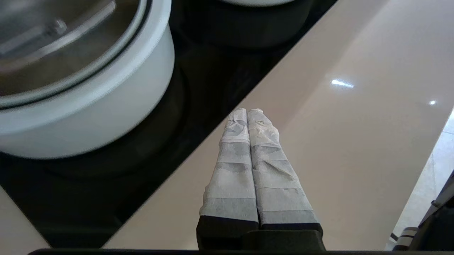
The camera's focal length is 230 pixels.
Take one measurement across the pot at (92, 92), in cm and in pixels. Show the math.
Physical span ≈ 25.1 cm
Endpoints: (19, 156), (168, 26)
Span in the image = √((168 - 19)² + (156 - 26)²) = 198 px
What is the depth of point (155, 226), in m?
0.293
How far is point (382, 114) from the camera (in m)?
0.364
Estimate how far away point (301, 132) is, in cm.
34.8
